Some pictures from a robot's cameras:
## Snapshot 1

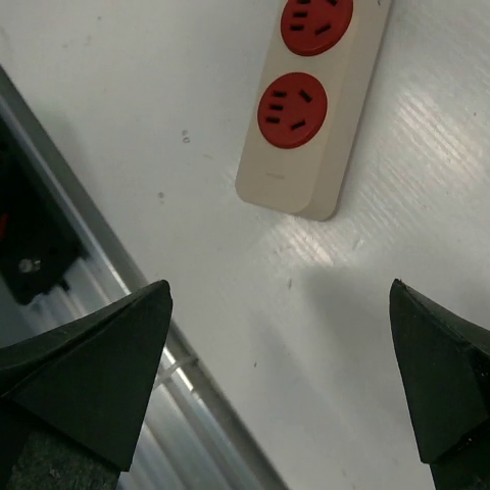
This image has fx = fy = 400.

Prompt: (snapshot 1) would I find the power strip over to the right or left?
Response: right

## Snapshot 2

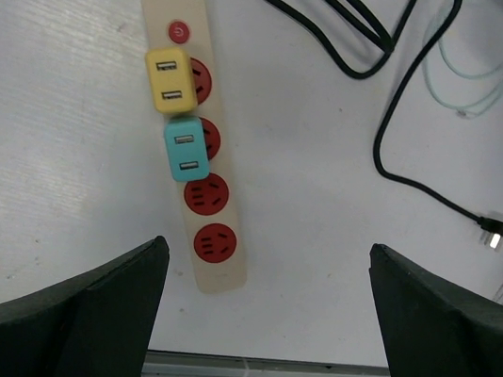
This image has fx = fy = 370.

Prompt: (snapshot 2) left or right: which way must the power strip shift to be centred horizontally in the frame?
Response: right

